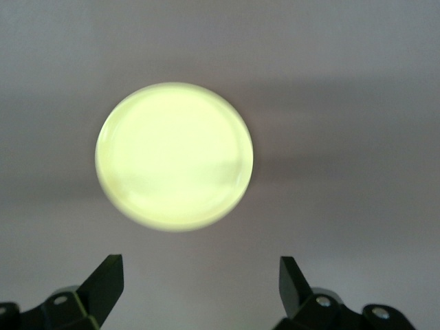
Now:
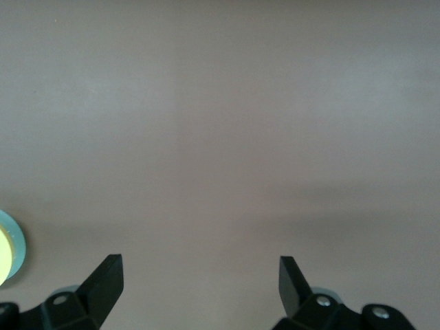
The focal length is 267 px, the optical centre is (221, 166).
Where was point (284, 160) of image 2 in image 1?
[292, 149]
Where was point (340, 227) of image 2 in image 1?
[361, 236]
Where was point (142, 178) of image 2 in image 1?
[60, 182]
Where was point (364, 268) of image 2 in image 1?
[383, 281]
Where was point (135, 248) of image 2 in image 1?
[69, 276]
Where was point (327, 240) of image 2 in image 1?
[341, 252]
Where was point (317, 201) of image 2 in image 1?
[335, 205]
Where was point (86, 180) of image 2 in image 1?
out of view
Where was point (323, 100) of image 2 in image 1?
[367, 44]
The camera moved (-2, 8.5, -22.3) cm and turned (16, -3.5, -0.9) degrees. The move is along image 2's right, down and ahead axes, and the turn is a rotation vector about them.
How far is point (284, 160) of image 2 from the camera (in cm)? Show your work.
Match in image 1: (292, 149)
Lens distortion: small
Without the rotation = (292, 149) rotated by (-16, 3.5, 0.9) degrees = (311, 226)
Disparity in y = 226 - 160 = 66 px
Pixels from centre = 226 - 166 = 60 px
Depth = (focal length · move down - pixels from centre · move ahead) / disparity = (267 · 8.5 - 60 · (-22.3)) / 66 = (2269.5 - (-1338)) / 66 = 3607.5 / 66 = 54.7 cm
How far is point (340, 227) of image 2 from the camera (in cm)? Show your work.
Match in image 1: (361, 236)
Lens distortion: small
Without the rotation = (361, 236) rotated by (-16, 3.5, 0.9) degrees = (401, 332)
Disparity in y = 332 - 227 = 105 px
Pixels from centre = 332 - 166 = 166 px
Depth = (focal length · move down - pixels from centre · move ahead) / disparity = (267 · 8.5 - 166 · (-22.3)) / 105 = (2269.5 - (-3701.8)) / 105 = 5971.3 / 105 = 56.9 cm
